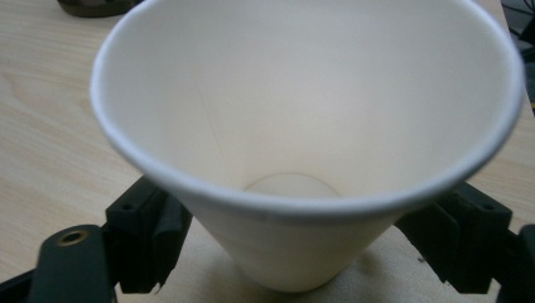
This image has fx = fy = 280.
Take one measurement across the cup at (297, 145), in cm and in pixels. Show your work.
True size ≈ 4.9 cm
Opposite edges: (112, 145), (501, 145)
Size in the image = 501 − 112 = 389 px
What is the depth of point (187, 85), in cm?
7.6
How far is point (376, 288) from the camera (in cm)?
10.5
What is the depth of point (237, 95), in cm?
9.2
